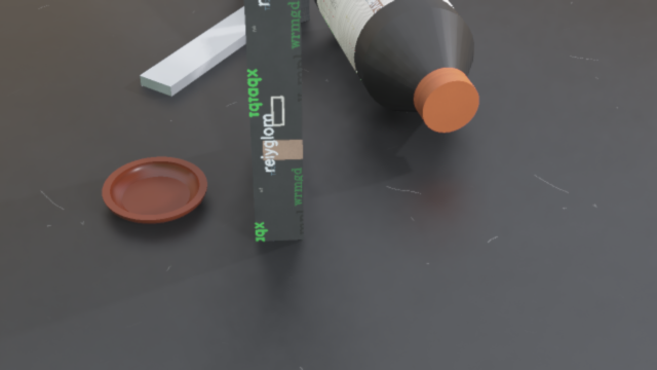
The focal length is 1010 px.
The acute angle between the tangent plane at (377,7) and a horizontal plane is 36°.
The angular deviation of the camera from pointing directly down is 53°.
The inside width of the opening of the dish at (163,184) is 4.3cm.
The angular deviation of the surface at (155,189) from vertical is 90°.
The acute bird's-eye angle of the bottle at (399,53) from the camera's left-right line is 74°.
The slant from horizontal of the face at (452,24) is 43°.
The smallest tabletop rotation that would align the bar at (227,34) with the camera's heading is 32°.
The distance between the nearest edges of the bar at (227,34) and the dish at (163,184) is 6.9cm.
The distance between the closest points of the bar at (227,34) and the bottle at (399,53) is 3.0cm.
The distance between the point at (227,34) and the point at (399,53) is 14.1cm.
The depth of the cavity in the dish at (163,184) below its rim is 0.6cm.
